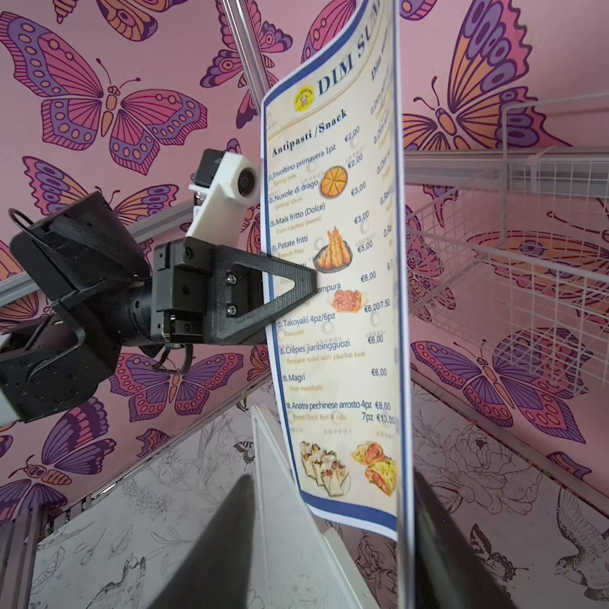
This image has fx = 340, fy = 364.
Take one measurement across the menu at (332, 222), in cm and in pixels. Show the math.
Real size ≈ 28.8 cm
Edge pixels: (327, 45), (342, 522)
Size in pixels = √((342 − 327)² + (522 − 45)²) = 477 px
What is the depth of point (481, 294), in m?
0.48
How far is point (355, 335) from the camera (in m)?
0.20
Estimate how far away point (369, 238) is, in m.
0.21
